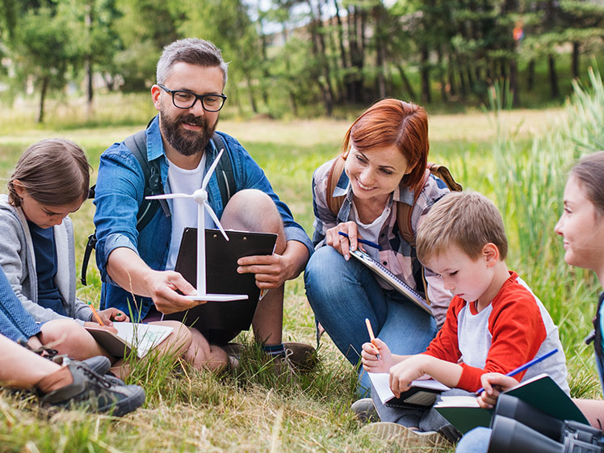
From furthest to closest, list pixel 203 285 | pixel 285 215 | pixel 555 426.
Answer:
pixel 285 215, pixel 203 285, pixel 555 426

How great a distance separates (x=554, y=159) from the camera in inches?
227

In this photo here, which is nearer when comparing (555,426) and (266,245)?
(555,426)

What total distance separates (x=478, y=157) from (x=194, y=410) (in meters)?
7.88

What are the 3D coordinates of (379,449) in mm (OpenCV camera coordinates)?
(240, 707, 2538)

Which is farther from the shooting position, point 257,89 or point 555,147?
point 257,89

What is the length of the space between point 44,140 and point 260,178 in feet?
3.29

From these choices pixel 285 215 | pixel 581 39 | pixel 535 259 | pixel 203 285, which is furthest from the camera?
pixel 581 39

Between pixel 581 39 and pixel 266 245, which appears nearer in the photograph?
pixel 266 245

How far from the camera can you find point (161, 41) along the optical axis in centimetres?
3509

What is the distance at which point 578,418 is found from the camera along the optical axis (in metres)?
2.42

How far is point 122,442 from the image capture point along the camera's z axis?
1.98 meters

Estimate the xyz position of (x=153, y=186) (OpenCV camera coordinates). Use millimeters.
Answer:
(-638, -169, 3299)

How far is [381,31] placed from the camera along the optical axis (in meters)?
33.4

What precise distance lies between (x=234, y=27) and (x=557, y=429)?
3212cm

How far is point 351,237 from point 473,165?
629 centimetres

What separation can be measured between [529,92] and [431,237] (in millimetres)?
33765

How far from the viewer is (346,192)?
10.8ft

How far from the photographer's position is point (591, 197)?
234 centimetres

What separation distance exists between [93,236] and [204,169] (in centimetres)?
58

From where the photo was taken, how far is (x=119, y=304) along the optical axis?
3365 mm

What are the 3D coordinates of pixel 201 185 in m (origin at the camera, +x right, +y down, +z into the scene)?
(-0.44, -0.18, 3.38)

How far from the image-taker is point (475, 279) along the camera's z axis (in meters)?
2.68
